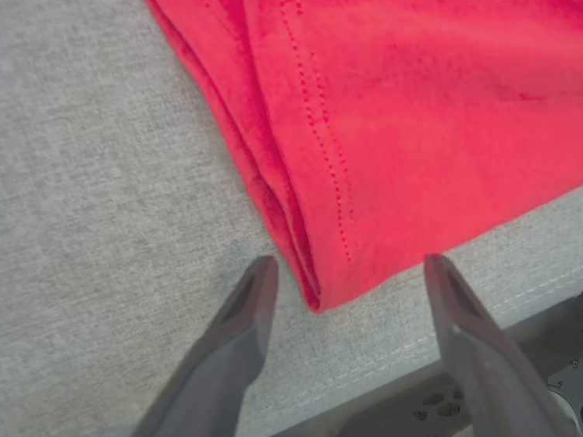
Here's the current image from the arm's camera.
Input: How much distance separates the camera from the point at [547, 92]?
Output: Depth: 5.0 inches.
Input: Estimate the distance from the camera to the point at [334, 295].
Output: Close to 4.9 inches.
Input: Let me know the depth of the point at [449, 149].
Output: 5.0 inches or so.
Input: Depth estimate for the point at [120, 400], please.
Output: 4.6 inches, roughly.
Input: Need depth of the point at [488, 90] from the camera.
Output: Roughly 4.8 inches from the viewpoint.
